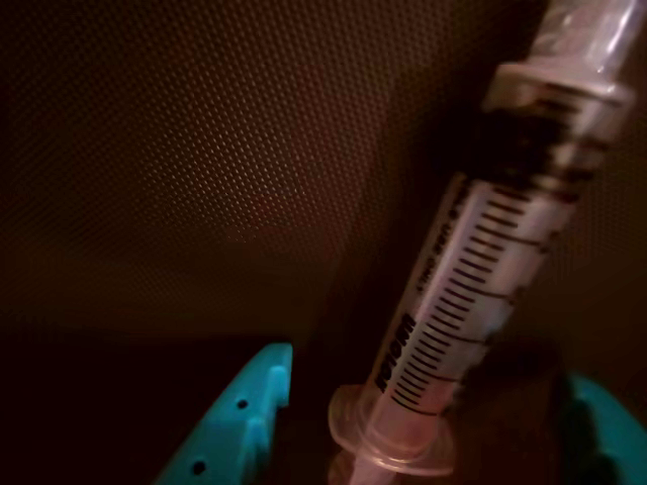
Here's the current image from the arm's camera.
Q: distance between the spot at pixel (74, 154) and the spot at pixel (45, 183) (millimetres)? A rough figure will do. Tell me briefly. Estimated: 12 mm.
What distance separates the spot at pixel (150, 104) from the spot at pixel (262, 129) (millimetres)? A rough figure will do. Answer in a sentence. It's about 29 mm.
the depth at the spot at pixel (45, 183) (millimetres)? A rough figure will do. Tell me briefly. Maybe 97 mm.
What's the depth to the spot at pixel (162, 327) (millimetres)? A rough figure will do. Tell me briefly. Looks like 117 mm.
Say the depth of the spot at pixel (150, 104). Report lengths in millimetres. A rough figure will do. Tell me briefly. Somewhere near 90 mm.
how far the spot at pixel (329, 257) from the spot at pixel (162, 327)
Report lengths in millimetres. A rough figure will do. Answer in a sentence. I'd say 60 mm.
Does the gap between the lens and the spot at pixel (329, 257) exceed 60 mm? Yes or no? Yes.
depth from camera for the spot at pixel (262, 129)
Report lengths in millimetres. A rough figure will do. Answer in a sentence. The depth is 93 mm.
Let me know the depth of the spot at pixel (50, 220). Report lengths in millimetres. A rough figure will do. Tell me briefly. Close to 102 mm.
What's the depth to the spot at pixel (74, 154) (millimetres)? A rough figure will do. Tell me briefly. Roughly 94 mm from the viewpoint.
